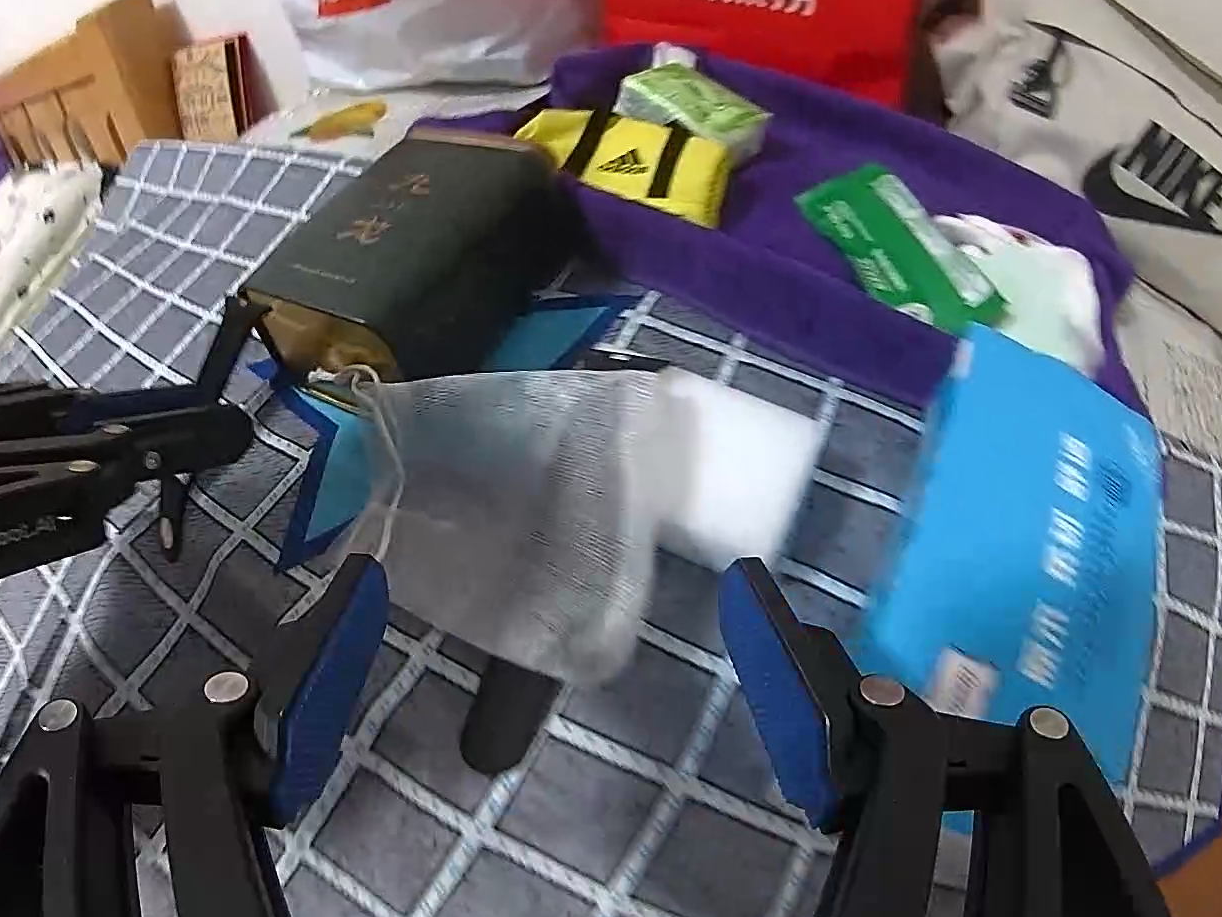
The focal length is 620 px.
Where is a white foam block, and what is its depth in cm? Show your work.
Pixel: (743, 455)
Opposite edges: (666, 458), (800, 507)
Apparent size = sqrt((800 - 666)^2 + (507 - 458)^2) = 143 px
Real size: about 4.2 cm
Depth = focal length * real size / apparent size = 620 * 4.2 / 143 = 18.2 cm
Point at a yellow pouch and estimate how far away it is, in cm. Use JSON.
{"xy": [660, 167], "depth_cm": 28.6}
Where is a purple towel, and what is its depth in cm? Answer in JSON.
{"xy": [766, 275], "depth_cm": 22.2}
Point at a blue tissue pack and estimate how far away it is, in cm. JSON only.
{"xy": [1016, 591], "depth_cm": 11.2}
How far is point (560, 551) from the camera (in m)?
0.175
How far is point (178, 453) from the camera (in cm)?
15.2
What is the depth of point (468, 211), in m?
0.216
